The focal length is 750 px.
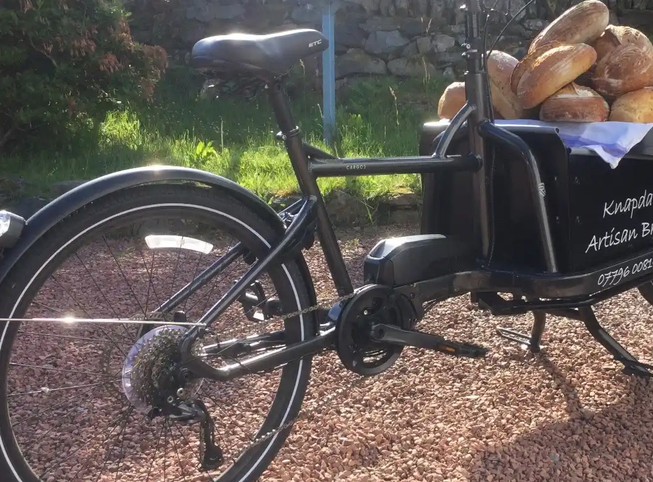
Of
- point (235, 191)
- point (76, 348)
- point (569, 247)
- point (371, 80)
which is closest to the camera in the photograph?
point (235, 191)

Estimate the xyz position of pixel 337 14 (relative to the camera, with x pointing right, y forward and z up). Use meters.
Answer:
(0.11, 7.82, 2.37)

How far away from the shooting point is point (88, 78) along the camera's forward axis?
19.7 feet

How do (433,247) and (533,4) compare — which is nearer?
(433,247)

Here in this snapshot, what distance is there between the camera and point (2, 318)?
1687 millimetres

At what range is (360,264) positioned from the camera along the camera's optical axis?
4.27 metres

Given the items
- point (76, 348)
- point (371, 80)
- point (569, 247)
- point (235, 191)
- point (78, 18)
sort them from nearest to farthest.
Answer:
point (235, 191)
point (569, 247)
point (76, 348)
point (78, 18)
point (371, 80)

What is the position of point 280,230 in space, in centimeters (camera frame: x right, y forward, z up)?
(-12, 204, 3)

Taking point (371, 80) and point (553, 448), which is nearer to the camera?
point (553, 448)

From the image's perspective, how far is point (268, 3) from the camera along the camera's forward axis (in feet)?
27.2

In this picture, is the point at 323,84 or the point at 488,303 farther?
the point at 323,84

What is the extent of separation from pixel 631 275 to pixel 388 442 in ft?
3.23

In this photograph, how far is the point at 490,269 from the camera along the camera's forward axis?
2.45 meters

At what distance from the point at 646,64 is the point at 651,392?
47.1 inches

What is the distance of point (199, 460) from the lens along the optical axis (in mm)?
2109

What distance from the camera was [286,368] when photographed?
2173mm

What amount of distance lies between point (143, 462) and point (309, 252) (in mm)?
2433

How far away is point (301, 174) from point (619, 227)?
1.11 meters

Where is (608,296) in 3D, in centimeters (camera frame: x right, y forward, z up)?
(95, 250, -19)

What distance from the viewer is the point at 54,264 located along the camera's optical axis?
1.75 m

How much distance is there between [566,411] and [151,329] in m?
1.52

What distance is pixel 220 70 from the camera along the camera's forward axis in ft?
6.42

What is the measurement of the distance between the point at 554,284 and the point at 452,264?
326 mm
